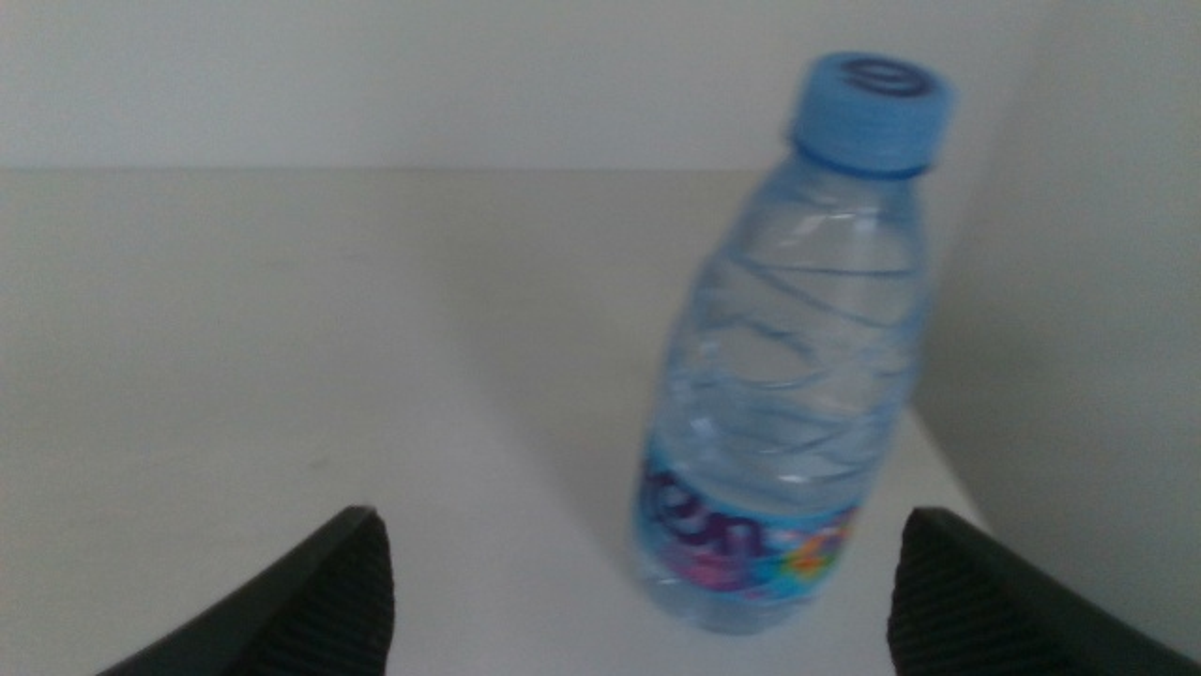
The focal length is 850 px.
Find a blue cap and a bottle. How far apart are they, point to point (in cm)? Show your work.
Blue cap: pixel (873, 111), depth ≈ 16.6 cm
Bottle: pixel (790, 363), depth ≈ 19.6 cm
Difference across the image ≈ 5.1 cm
Depth difference = 19.6 − 16.6 = 3.0 cm
Straight-line distance = √(difference across the image² + depth difference²) = √(5.1² + 3.0²) = 5.9 cm
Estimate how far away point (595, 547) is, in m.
0.282
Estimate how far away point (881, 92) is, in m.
0.168
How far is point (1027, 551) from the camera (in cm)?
49.9
